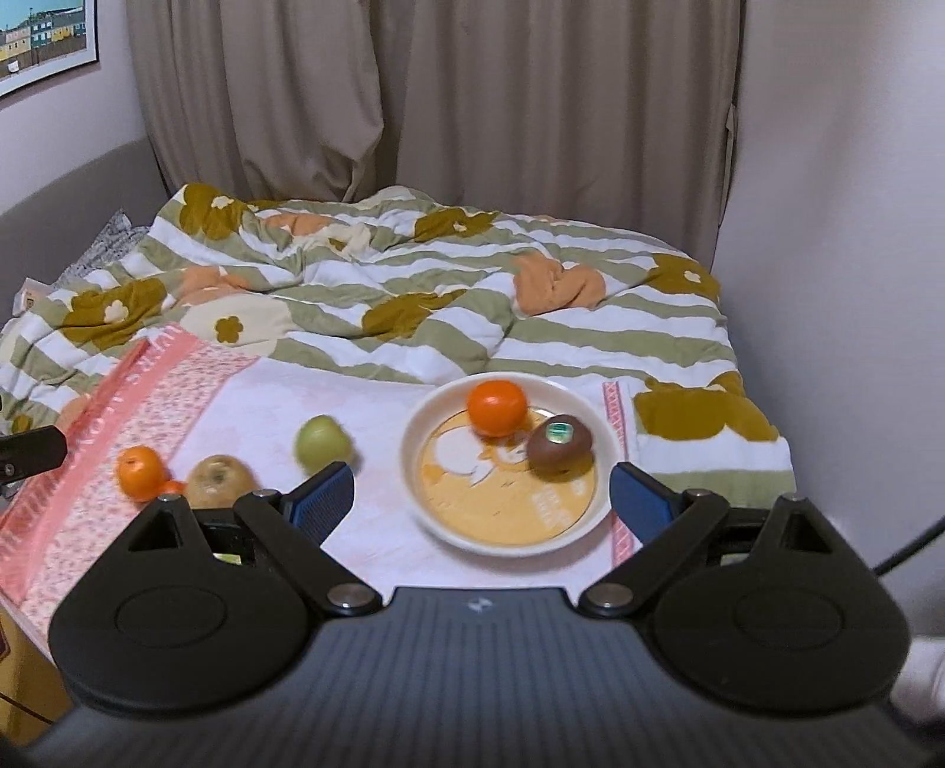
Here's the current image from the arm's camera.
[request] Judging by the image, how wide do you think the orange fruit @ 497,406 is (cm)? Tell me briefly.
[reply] 5.6 cm
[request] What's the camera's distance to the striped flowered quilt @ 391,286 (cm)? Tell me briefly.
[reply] Roughly 99.9 cm from the viewpoint.
